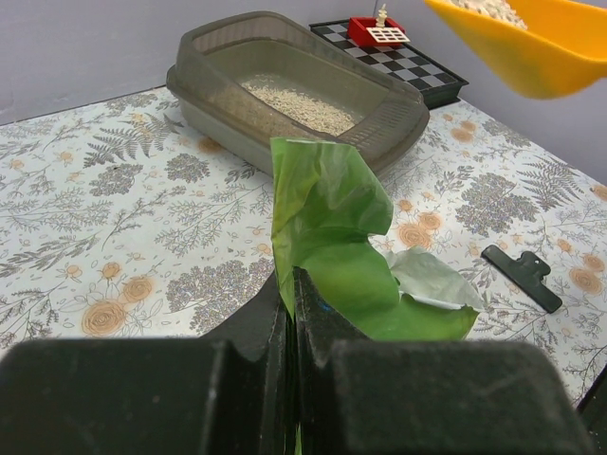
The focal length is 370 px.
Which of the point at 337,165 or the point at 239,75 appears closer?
the point at 337,165

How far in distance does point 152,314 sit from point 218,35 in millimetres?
431

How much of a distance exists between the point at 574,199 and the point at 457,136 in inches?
8.01

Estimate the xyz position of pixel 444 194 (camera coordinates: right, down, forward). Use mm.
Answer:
(216, -53, 539)

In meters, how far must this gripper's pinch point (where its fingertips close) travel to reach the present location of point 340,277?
0.032

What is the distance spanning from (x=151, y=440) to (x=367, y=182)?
13.1 centimetres

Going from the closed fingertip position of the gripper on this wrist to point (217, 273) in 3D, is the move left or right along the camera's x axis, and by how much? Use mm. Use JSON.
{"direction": "left", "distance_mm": 84}

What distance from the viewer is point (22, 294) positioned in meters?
0.363

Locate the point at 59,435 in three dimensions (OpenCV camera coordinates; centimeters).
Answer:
(-1.9, 1.6, 2.9)

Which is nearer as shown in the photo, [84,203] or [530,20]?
[530,20]

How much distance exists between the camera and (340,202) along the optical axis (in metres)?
0.143

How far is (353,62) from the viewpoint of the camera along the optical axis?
0.595 meters

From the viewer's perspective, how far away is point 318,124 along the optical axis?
0.570 meters

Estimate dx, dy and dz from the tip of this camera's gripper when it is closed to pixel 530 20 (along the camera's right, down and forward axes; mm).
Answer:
(134, -137, 58)

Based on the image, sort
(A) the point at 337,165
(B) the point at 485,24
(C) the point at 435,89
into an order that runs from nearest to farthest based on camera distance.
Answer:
(A) the point at 337,165
(B) the point at 485,24
(C) the point at 435,89

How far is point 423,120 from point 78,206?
46.8 cm

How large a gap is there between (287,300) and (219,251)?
0.333 metres

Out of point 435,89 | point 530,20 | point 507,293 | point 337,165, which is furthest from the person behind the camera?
point 435,89

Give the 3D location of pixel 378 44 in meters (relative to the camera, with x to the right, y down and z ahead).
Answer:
(0.166, -0.375, 0.740)

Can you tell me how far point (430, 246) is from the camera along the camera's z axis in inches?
18.45

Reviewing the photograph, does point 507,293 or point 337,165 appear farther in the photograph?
point 507,293

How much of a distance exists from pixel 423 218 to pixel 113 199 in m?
0.401

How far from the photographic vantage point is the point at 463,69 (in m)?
0.757

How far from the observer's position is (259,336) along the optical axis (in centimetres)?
7.9

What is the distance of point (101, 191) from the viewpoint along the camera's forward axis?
1.522 ft

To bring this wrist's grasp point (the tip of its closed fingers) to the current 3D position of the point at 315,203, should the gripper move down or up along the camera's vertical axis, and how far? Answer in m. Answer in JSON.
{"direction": "up", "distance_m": 0.027}

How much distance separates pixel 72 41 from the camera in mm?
536
